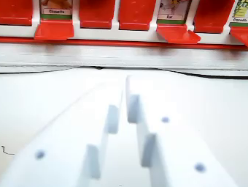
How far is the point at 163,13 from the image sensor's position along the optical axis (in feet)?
0.695

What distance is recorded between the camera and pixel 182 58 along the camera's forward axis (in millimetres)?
234

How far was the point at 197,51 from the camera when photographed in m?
0.236

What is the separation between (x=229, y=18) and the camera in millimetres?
220

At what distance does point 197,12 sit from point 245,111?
0.354 feet

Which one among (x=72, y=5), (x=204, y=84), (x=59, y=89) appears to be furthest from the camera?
(x=204, y=84)

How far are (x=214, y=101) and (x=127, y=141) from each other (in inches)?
3.54

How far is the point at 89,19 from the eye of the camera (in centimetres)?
19.5

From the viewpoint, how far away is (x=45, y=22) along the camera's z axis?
192 millimetres

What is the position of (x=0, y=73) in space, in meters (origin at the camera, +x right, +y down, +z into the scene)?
(-0.107, -0.016, 0.209)

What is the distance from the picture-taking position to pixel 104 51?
218 mm

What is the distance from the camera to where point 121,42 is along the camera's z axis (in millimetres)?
215

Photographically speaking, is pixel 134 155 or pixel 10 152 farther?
pixel 134 155

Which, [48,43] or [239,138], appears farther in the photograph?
[239,138]

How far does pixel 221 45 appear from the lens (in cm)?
23.7

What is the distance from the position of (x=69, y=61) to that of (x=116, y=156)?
0.301 ft

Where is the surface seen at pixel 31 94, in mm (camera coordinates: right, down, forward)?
(-80, 1, 214)

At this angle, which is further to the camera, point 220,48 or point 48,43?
point 220,48

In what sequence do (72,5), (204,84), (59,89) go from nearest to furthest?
(72,5)
(59,89)
(204,84)

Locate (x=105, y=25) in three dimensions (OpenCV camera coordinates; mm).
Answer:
(-15, -55, 201)

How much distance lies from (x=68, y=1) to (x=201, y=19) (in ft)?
0.365

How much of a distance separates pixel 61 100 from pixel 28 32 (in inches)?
2.56
